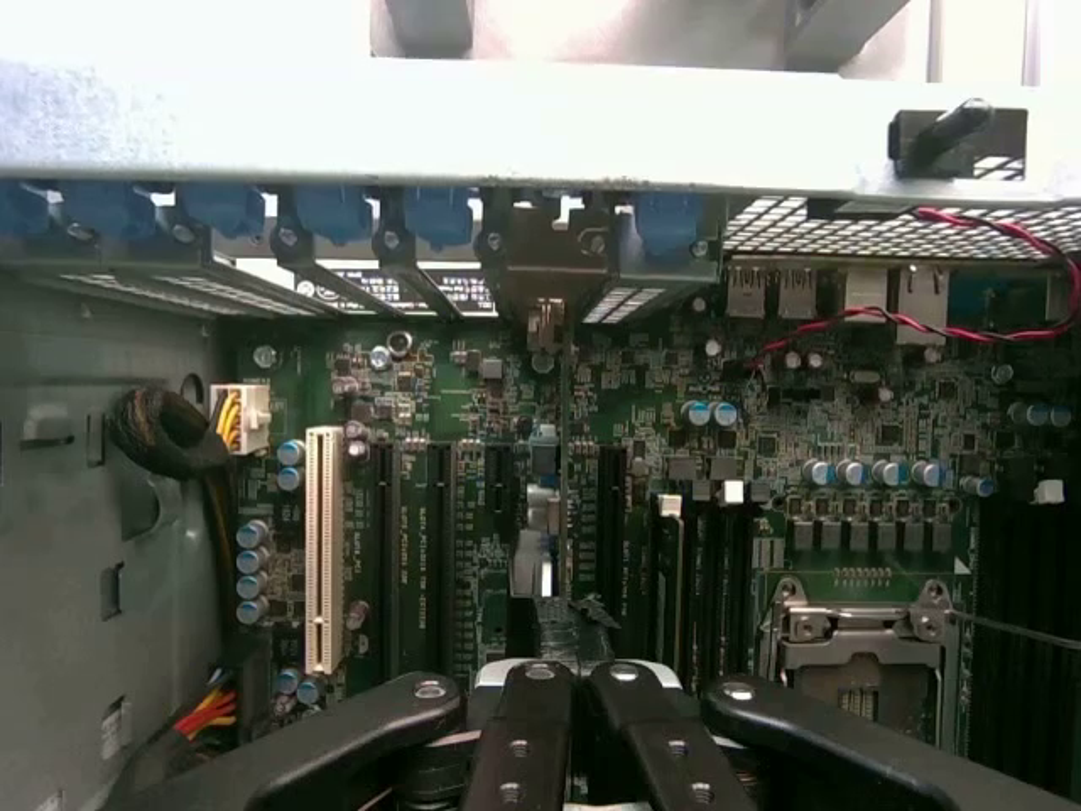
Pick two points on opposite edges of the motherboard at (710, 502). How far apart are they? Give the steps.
Actual size ~ 27.3 cm
Edges: (239, 482), (978, 514)
Size in the image = sqrt((978 - 239)**2 + (514 - 482)**2) = 740 px
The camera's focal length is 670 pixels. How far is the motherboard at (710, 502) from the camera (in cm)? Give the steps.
Depth = focal length * actual size / size in the image = 670 * 27.3 / 740 = 24.7 cm
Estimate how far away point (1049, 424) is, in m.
0.24
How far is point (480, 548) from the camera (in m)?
0.24
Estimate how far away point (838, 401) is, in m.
0.24
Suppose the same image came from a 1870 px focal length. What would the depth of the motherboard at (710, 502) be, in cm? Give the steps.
Depth = focal length * actual size / size in the image = 1870 * 27.3 / 740 = 69.0 cm
